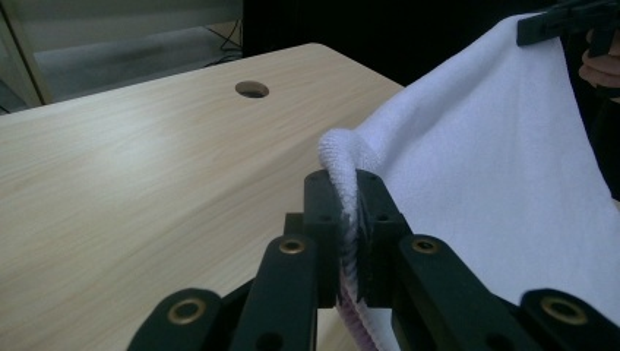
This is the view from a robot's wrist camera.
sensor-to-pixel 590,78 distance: 34.1 centimeters
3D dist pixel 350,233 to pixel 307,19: 135.7 centimeters
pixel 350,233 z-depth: 9.1 centimeters
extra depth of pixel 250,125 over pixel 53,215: 14.2 centimeters
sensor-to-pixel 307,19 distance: 128.2 centimeters
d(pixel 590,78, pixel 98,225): 50.6 centimeters
